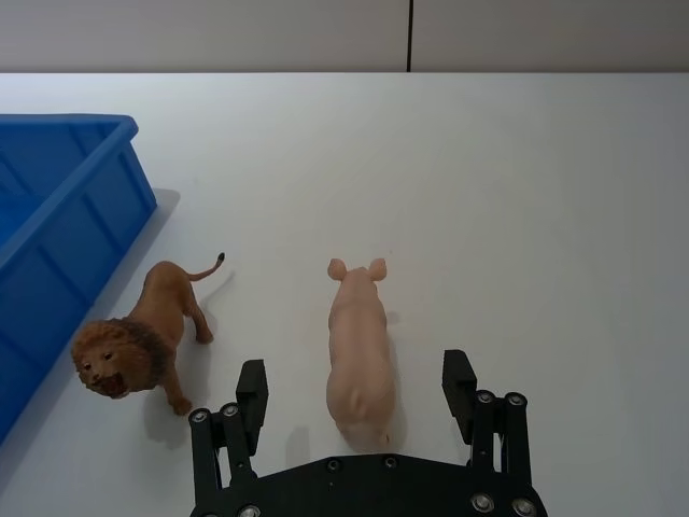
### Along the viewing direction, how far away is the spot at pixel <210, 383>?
22.9cm.

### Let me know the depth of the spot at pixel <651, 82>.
42.9cm.

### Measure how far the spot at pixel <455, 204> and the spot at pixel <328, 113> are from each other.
18.0cm.

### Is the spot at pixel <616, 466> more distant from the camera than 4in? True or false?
True.

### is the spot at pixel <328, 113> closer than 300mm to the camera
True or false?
False.

